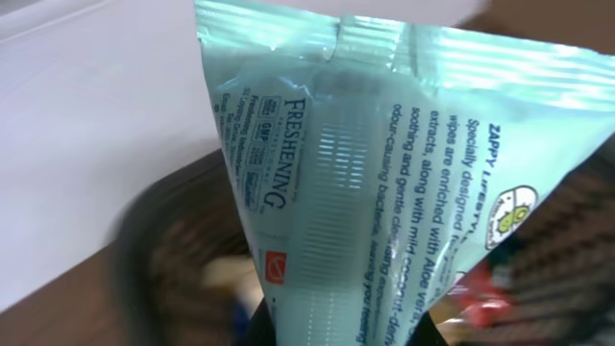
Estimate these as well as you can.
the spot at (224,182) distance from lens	31.2 centimeters.
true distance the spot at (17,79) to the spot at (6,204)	17.9 centimeters.
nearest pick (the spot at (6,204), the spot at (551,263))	The spot at (551,263).
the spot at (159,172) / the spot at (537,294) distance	55.7 centimeters.
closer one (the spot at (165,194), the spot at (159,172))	The spot at (165,194).
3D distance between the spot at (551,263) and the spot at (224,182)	36.7 centimeters.
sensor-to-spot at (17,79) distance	32.9 centimeters.
